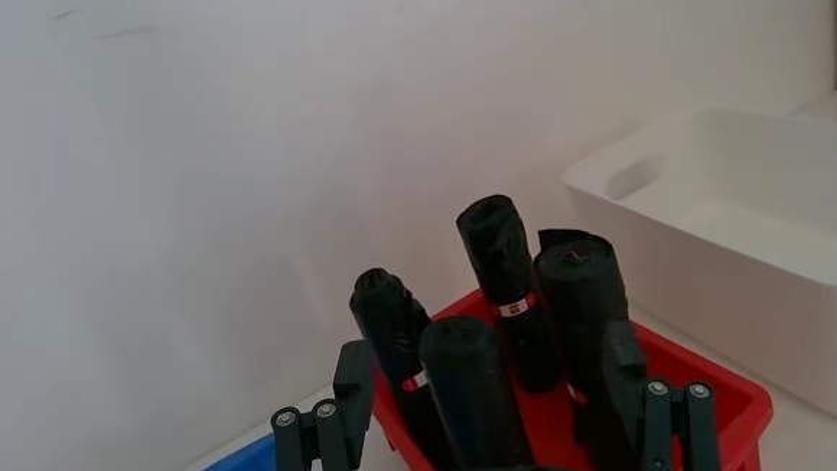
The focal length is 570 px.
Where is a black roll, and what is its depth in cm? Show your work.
Pixel: (459, 348)
Opposite edges: (437, 406), (511, 384)
Size in pixels = √((511 - 437)² + (406 - 384)²) = 77 px
Real size ≈ 3.8 cm
Depth = focal length · real size / size in pixels = 570 · 3.8 / 77 = 28.1 cm
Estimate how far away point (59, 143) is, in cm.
40.4
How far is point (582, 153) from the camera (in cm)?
63.1
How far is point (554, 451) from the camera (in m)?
0.401
